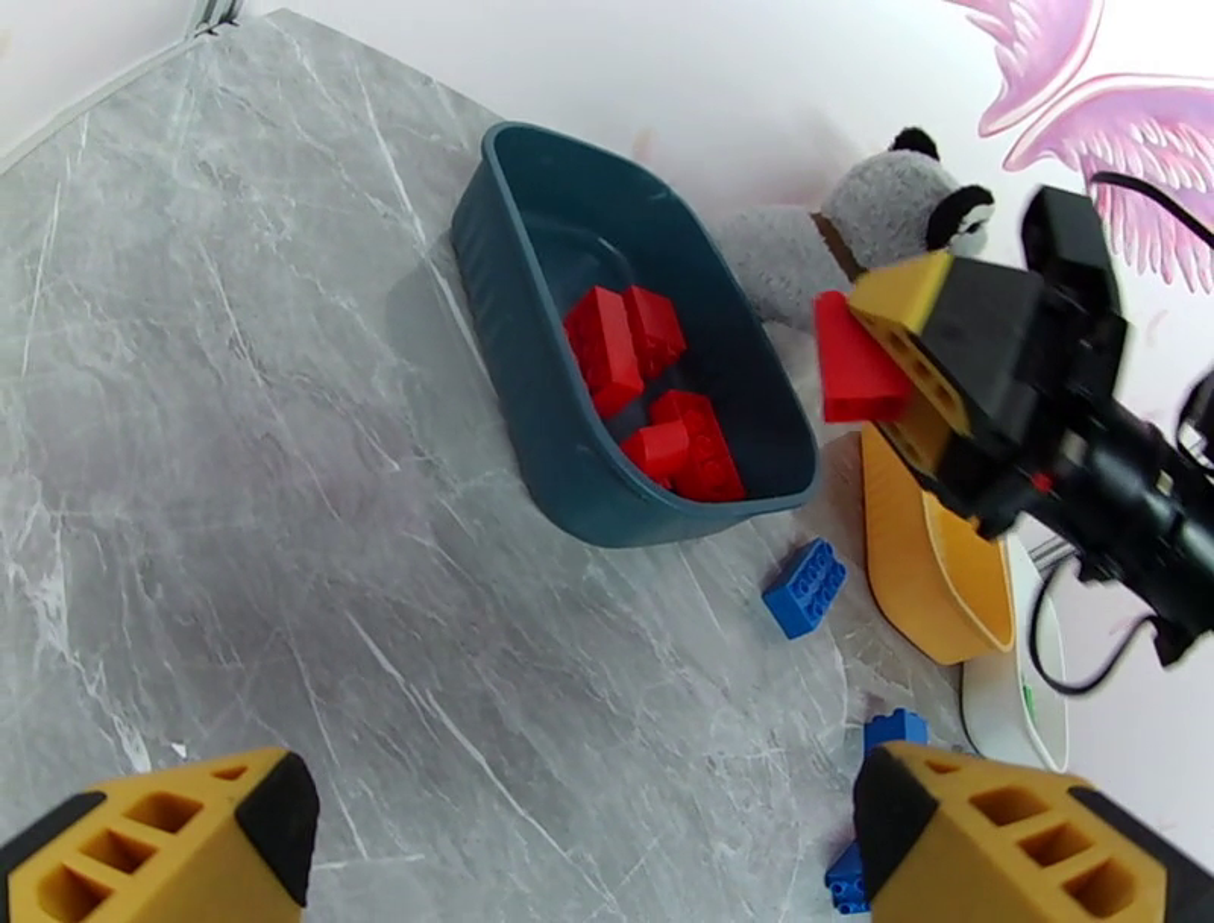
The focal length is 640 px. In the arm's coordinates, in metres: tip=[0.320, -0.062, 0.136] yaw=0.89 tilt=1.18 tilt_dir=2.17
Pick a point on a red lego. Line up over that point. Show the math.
Red lego: pixel (597, 325)
Where the gripper would land: (367, 811)
Offset right in the picture ≈ 0.070 m
Offset up in the picture ≈ 0.238 m
Picture right, in the arm's axes = (cos(yaw), sin(yaw)) = (cos(0.89), sin(0.89)) = (0.629, 0.777)
Picture up, in the arm's axes = (-sin(yaw), cos(yaw)) = (-0.777, 0.629)
Move = offset right × picture right + offset up × picture up = 0.070 × (0.629, 0.777) + 0.238 × (-0.777, 0.629) = (-0.141, 0.204) m
New position = tip + move = (0.320, -0.062) + (-0.141, 0.204) = (0.179, 0.142) m
Length of the move = √((-0.141)² + 0.204²) = 0.248 m
Lined up before moving (within 0.02 m)? 0.248 ≥ 0.02, so no
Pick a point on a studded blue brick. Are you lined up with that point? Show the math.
Studded blue brick: pixel (798, 597)
Where the gripper would land: (367, 811)
Offset right in the picture ≈ 0.214 m
Offset up in the picture ≈ 0.126 m
Picture right, in the arm's axes = (cos(yaw), sin(yaw)) = (cos(0.89), sin(0.89)) = (0.629, 0.777)
Picture up, in the arm's axes = (-sin(yaw), cos(yaw)) = (-0.777, 0.629)
Move = offset right × picture right + offset up × picture up = 0.214 × (0.629, 0.777) + 0.126 × (-0.777, 0.629) = (0.037, 0.246) m
New position = tip + move = (0.320, -0.062) + (0.037, 0.246) = (0.357, 0.184) m
Length of the move = √(0.037² + 0.246²) = 0.249 m
Lined up (within 0.02 m)? 0.249 ≥ 0.02, so no
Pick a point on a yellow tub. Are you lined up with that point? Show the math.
Yellow tub: pixel (938, 579)
Where the gripper would land: (367, 811)
Offset right in the picture ≈ 0.327 m
Offset up in the picture ≈ 0.146 m
Picture right, in the arm's axes = (cos(yaw), sin(yaw)) = (cos(0.89), sin(0.89)) = (0.629, 0.777)
Picture up, in the arm's axes = (-sin(yaw), cos(yaw)) = (-0.777, 0.629)
Move = offset right × picture right + offset up × picture up = 0.327 × (0.629, 0.777) + 0.146 × (-0.777, 0.629) = (0.092, 0.346) m
New position = tip + move = (0.320, -0.062) + (0.092, 0.346) = (0.412, 0.284) m
Length of the move = √(0.092² + 0.346²) = 0.358 m
Lined up (within 0.02 m)? 0.358 ≥ 0.02, so no
